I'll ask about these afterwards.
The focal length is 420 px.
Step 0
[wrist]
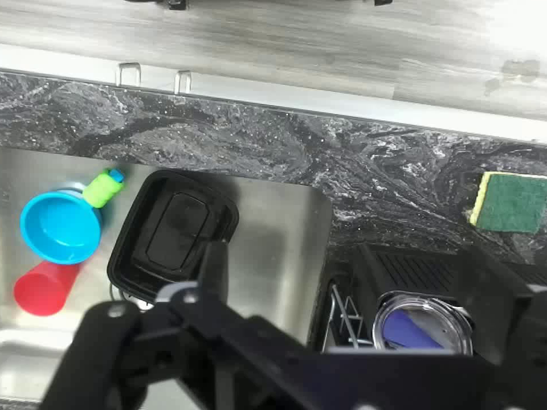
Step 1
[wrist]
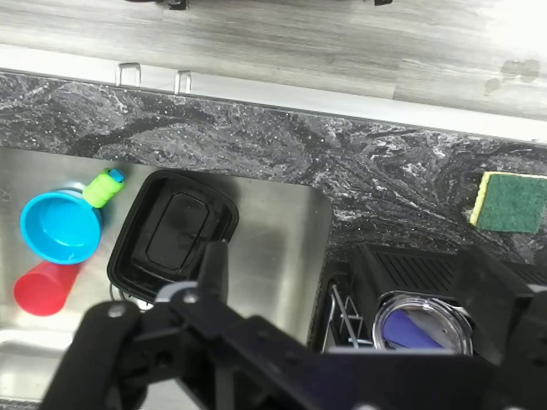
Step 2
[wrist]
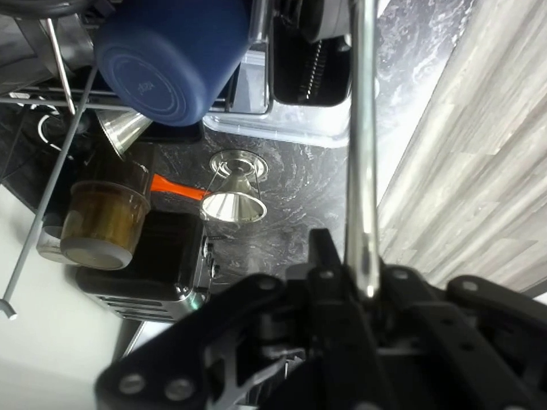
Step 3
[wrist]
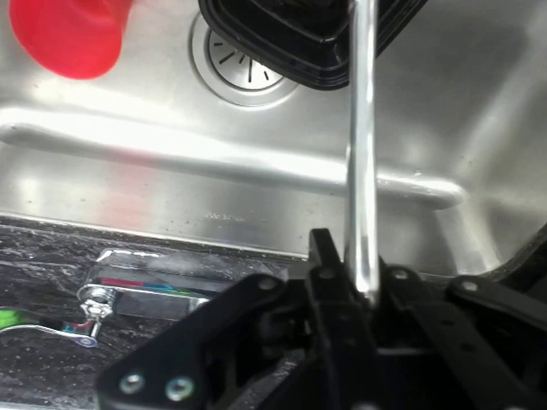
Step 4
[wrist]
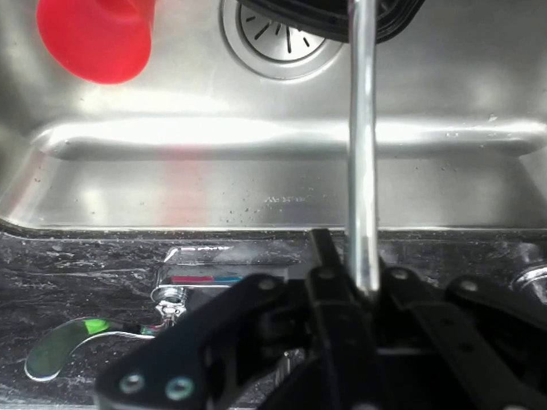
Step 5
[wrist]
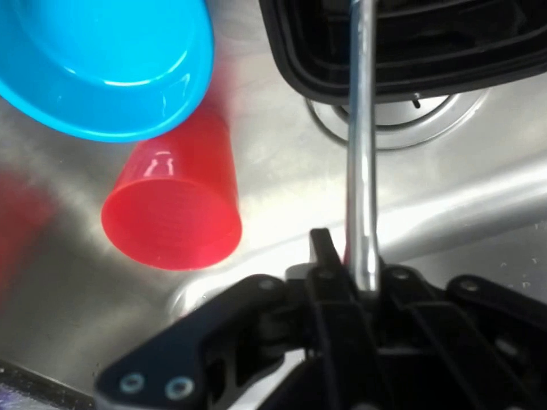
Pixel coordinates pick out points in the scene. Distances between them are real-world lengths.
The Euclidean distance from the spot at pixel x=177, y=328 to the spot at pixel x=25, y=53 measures 18 cm.
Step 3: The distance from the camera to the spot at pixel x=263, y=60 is 35 cm.
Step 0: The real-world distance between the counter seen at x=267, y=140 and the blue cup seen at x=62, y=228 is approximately 39 cm.
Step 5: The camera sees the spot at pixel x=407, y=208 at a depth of 32 cm.
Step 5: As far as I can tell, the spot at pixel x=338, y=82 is 21 cm from the camera.
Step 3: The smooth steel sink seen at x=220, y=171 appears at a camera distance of 46 cm.
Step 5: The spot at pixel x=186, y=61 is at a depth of 23 cm.
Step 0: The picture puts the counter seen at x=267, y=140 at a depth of 49 cm.
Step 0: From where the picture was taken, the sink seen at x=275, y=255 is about 70 cm away.
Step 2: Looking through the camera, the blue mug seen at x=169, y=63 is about 26 cm away.
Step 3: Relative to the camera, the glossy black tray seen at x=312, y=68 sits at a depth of 36 cm.
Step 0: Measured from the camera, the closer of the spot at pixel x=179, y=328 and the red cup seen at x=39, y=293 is the spot at pixel x=179, y=328.
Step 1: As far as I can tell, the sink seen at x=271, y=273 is 71 cm from the camera.
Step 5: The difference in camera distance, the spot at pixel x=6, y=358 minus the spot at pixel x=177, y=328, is 15 cm.
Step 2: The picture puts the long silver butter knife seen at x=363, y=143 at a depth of 15 cm.
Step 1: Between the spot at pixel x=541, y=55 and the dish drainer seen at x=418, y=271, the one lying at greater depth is the spot at pixel x=541, y=55.
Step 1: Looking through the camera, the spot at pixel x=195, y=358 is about 12 cm away.
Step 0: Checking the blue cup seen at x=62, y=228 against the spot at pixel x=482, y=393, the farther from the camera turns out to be the blue cup seen at x=62, y=228.
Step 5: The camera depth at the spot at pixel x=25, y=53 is 21 cm.
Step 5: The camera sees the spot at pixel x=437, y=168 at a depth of 30 cm.
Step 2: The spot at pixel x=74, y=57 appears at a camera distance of 32 cm.
